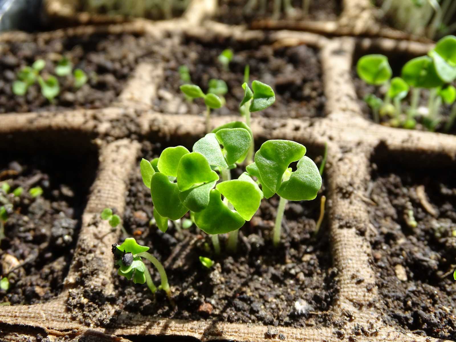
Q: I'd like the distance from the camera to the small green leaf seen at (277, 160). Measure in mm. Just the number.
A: 115
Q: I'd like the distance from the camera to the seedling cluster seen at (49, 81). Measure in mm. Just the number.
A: 179
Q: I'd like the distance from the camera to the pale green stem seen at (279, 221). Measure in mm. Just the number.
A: 135
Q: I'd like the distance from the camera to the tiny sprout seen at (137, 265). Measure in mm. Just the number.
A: 117
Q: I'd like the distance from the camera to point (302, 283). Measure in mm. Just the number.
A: 136
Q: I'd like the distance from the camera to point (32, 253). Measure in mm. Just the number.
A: 146
